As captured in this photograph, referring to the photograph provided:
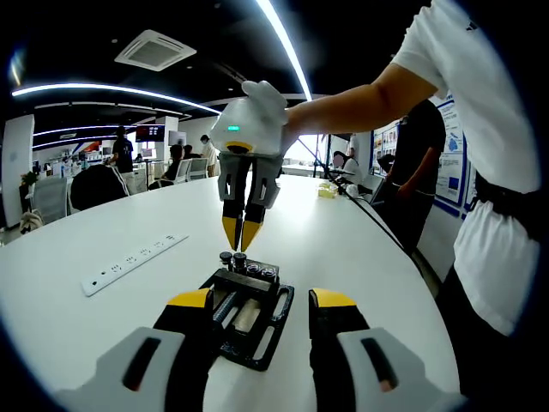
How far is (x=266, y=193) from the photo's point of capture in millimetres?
246

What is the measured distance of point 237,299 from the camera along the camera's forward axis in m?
0.204

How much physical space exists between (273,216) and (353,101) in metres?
0.446

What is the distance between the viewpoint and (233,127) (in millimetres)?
190

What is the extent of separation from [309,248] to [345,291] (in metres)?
0.158

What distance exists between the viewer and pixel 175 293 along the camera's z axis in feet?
0.769

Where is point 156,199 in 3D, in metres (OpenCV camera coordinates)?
(-0.510, -0.039, 0.729)

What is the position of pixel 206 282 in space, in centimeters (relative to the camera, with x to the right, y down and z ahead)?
(-9.7, 12.1, 26.3)

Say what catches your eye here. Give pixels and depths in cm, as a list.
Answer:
- vials [236, 258]: 24.6 cm

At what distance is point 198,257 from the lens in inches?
13.36

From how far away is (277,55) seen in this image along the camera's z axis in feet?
8.436

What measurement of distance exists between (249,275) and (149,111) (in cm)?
767.1

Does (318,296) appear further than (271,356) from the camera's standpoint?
No

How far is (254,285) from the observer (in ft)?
0.716

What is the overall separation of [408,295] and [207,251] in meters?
0.420

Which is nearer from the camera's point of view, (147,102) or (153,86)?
(153,86)

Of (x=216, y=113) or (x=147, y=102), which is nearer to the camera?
(x=147, y=102)

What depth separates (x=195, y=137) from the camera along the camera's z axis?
6.264m
